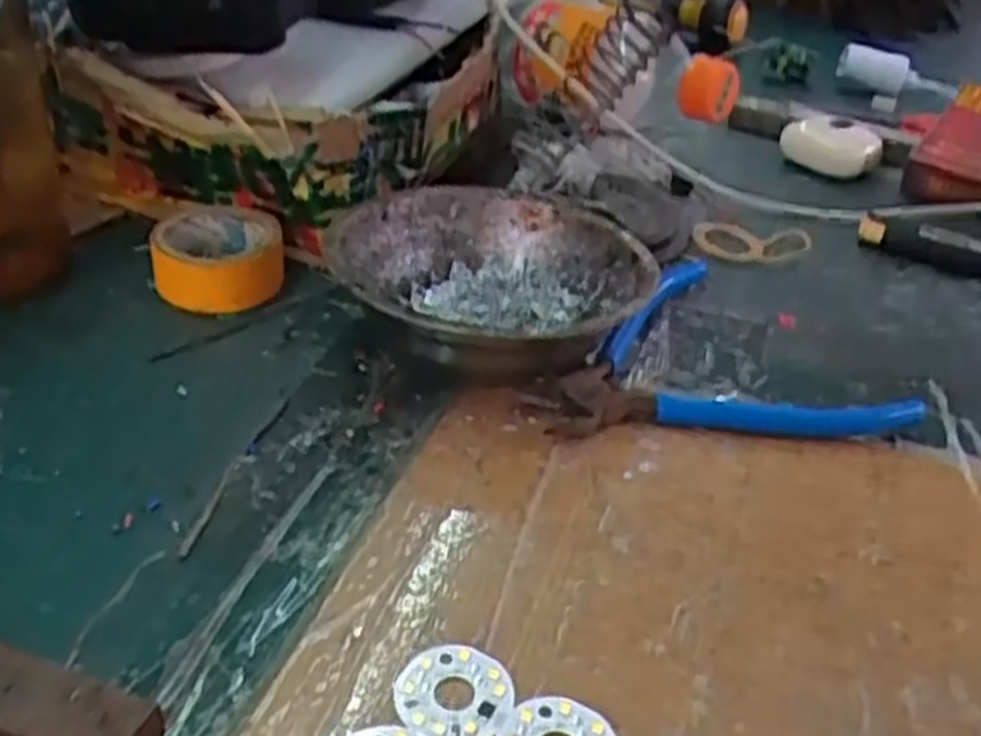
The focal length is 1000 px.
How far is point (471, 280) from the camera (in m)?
0.377
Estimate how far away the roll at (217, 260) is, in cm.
42.5
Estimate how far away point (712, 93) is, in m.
0.492
